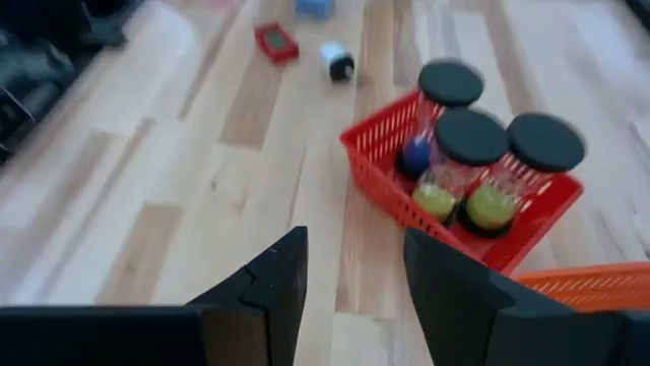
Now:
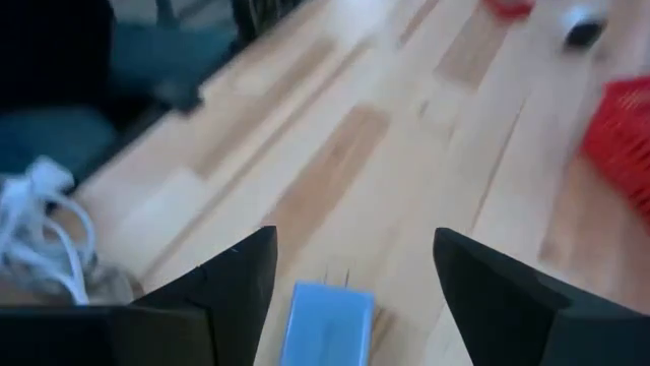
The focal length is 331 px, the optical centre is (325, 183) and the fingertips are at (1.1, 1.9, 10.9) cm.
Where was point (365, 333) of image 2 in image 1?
out of view
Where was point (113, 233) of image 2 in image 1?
out of view
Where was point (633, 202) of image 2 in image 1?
[399, 222]
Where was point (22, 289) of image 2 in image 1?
out of view
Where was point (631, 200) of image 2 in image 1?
[397, 221]
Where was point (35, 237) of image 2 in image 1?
out of view
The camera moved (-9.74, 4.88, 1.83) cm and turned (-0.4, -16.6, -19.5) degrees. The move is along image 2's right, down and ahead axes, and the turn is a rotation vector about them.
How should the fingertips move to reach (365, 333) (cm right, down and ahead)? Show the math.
In image 1: out of view, so can't triangulate
Estimated depth ≈ 17.1 cm
Right of the camera = (x - centre x) · depth / focal length = (365 - 325) · 17.1 / 331 = 2.1 cm
Down from the camera = (y - centre y) · depth / focal length = (333 - 183) · 17.1 / 331 = 7.7 cm
Offset = (right, down, depth) - fingertips = (2.1, 7.7, 17.1) - (1.1, 1.9, 10.9) = (1.0, 5.8, 6.2) cm
If I closed now, would that point be between the fingertips? no
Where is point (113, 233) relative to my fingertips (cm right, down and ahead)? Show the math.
In image 1: out of view, so can't triangulate
Estimated depth ≈ 23.6 cm
Right of the camera ≈ -15.3 cm
Down from the camera ≈ 3.6 cm
Offset = (right, down, depth) - fingertips = (-15.3, 3.6, 23.6) - (1.1, 1.9, 10.9) = (-16.4, 1.7, 12.7) cm
If I closed now, would that point be between the fingertips? no
